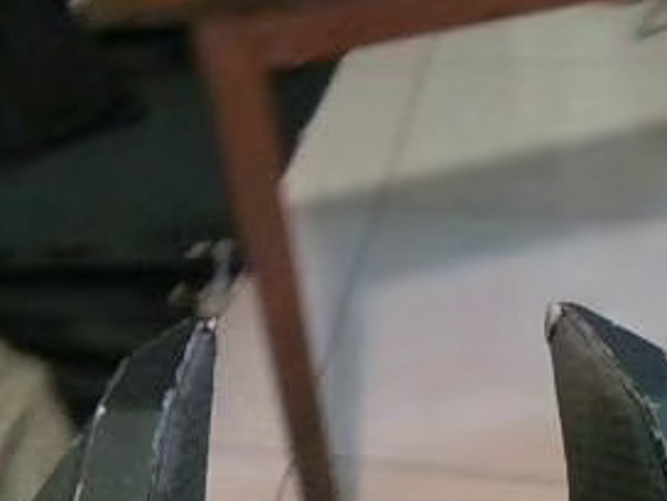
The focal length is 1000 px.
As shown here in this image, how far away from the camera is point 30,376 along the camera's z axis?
856 millimetres

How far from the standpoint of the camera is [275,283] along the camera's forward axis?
820 mm

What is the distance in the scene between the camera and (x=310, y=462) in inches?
36.25

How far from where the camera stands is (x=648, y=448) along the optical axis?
0.265 feet

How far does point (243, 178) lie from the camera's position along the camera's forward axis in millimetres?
768

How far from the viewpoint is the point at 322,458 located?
3.026ft

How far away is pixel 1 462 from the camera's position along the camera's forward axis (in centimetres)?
78.4
